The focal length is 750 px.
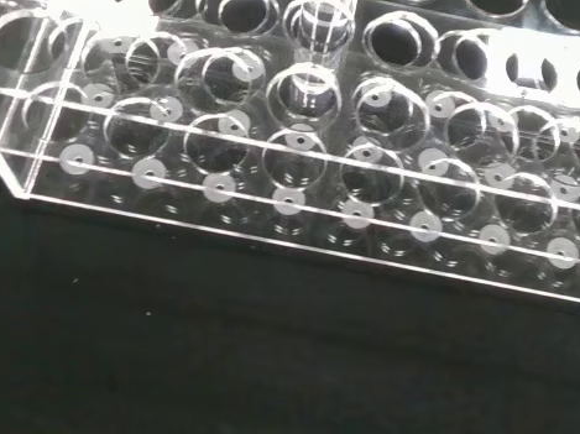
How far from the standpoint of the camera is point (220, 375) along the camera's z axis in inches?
9.39

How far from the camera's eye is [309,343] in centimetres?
24.4

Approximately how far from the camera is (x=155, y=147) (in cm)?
24.6

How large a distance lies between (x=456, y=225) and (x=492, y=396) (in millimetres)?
56

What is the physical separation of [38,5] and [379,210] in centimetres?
11.6

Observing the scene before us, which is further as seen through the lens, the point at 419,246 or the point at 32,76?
the point at 419,246

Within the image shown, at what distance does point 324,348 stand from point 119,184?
0.288ft

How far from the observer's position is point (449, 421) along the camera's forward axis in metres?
0.238

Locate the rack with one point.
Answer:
(339, 147)

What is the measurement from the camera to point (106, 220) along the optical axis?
0.255m

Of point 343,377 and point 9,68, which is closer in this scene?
point 9,68

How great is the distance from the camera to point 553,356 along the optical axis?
24.8 cm

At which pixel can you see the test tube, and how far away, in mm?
(323,16), 218 mm

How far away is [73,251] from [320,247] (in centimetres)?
8.0

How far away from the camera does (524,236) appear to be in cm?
24.7

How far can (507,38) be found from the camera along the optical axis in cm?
22.1

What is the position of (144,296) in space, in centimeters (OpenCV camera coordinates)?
(-4.7, 2.5, 24.6)

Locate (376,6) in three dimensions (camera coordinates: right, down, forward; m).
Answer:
(0.025, -0.062, 0.219)
